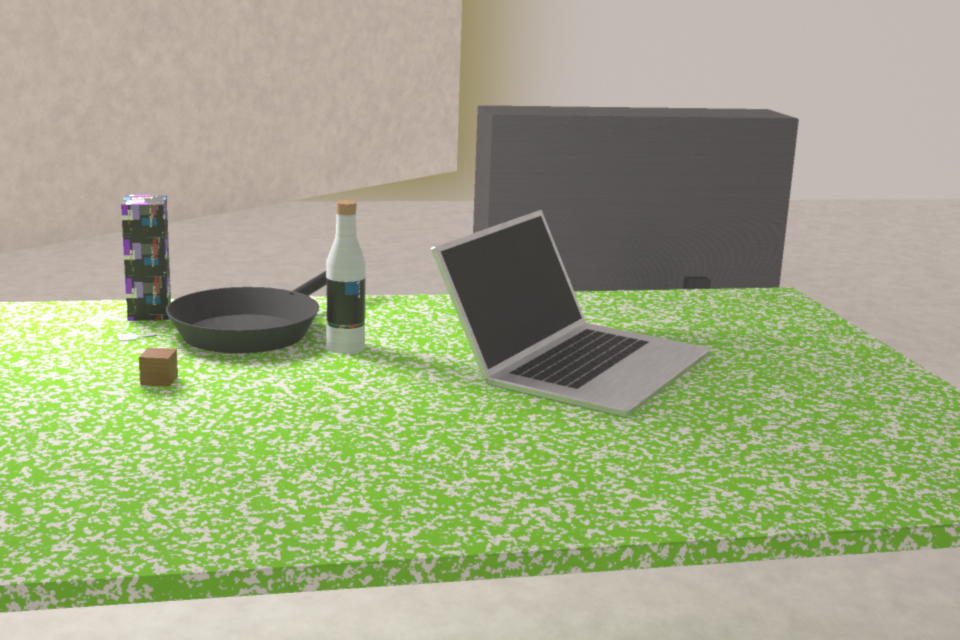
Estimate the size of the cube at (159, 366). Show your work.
Physical size ~ 5.3 cm
Endpoints: (139, 366), (177, 367)
Apparent size = sqrt((177 - 139)**2 + (367 - 366)**2) = 38 px
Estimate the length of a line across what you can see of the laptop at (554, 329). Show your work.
Physical size ~ 36.9 cm
Endpoints: (448, 242), (643, 403)
Apparent size = sqrt((643 - 448)**2 + (403 - 242)**2) = 253 px
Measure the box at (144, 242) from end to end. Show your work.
Physical size ~ 20.3 cm
Endpoints: (143, 196), (148, 320)
Apparent size = sqrt((148 - 143)**2 + (320 - 196)**2) = 124 px
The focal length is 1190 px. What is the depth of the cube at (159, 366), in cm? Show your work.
Distance from the camera = focal length * physical size / apparent size = 1190 * 5.3 / 38 = 166.0 cm
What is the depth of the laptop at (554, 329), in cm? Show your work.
Distance from the camera = focal length * physical size / apparent size = 1190 * 36.9 / 253 = 173.6 cm
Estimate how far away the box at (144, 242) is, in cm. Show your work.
Distance from the camera = focal length * physical size / apparent size = 1190 * 20.3 / 124 = 194.8 cm
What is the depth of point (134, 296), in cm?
193.2
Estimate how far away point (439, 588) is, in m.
2.592
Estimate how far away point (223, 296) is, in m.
1.982
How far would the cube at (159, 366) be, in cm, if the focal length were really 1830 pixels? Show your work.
Distance from the camera = focal length * physical size / apparent size = 1830 * 5.3 / 38 = 255.2 cm
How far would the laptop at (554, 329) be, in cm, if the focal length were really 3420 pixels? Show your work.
Distance from the camera = focal length * physical size / apparent size = 3420 * 36.9 / 253 = 498.8 cm
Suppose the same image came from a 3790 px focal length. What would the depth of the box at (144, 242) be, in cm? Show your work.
Distance from the camera = focal length * physical size / apparent size = 3790 * 20.3 / 124 = 620.5 cm
